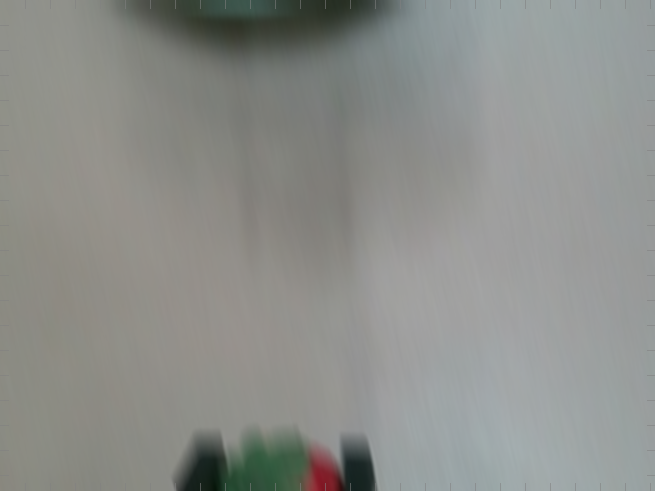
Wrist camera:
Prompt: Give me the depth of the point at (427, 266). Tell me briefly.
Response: Close to 255 millimeters.

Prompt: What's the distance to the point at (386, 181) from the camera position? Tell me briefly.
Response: It's about 254 millimeters away.

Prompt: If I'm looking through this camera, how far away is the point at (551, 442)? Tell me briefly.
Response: Its depth is about 256 millimeters.

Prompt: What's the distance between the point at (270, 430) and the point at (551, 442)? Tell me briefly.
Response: Roughly 121 millimeters.

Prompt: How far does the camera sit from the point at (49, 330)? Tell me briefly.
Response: Looks like 280 millimeters.

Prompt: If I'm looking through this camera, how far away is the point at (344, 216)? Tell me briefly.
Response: The camera is 257 millimeters from the point at (344, 216).

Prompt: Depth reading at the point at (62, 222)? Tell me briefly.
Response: It's about 273 millimeters away.

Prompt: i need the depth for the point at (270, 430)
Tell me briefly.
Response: The camera is 272 millimeters from the point at (270, 430).

